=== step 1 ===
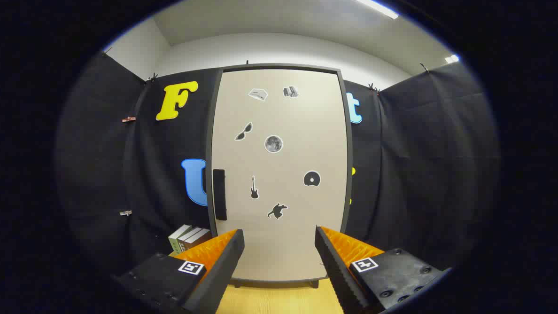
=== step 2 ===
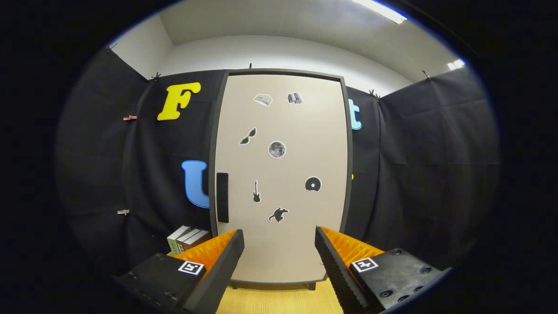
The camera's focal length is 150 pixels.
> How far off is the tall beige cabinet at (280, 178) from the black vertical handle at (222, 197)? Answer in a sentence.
Between the black vertical handle at (222, 197) and the tall beige cabinet at (280, 178), the distance is 15.2 cm.
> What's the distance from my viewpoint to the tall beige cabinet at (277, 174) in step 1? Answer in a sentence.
The camera is separated from the tall beige cabinet at (277, 174) in step 1 by 36.8 cm.
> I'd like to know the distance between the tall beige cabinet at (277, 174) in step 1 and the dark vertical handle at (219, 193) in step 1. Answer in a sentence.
The straight-line distance between the tall beige cabinet at (277, 174) in step 1 and the dark vertical handle at (219, 193) in step 1 is 15.1 cm.
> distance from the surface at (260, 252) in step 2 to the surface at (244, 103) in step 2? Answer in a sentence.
The surface at (260, 252) in step 2 and the surface at (244, 103) in step 2 sit about 47.4 cm from each other.
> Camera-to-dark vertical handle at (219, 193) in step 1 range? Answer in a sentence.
The dark vertical handle at (219, 193) in step 1 sits 33.9 cm from the camera.
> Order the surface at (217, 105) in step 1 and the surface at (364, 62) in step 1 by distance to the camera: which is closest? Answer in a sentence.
Checking the surface at (217, 105) in step 1 against the surface at (364, 62) in step 1, the one with less depth is the surface at (217, 105) in step 1.
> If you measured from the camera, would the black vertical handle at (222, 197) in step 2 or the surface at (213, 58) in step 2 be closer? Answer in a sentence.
Comparing the black vertical handle at (222, 197) in step 2 and the surface at (213, 58) in step 2, the smaller distance from the camera belongs to the black vertical handle at (222, 197) in step 2.
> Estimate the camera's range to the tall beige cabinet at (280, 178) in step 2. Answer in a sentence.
Relative to the camera, the tall beige cabinet at (280, 178) in step 2 sits at a depth of 37.6 cm.
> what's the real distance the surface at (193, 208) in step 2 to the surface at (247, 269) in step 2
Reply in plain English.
Straight-line distance, the surface at (193, 208) in step 2 to the surface at (247, 269) in step 2: 56.2 cm.
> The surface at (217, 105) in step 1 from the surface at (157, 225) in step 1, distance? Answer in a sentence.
distance from the surface at (217, 105) in step 1 to the surface at (157, 225) in step 1 is roughly 93.3 cm
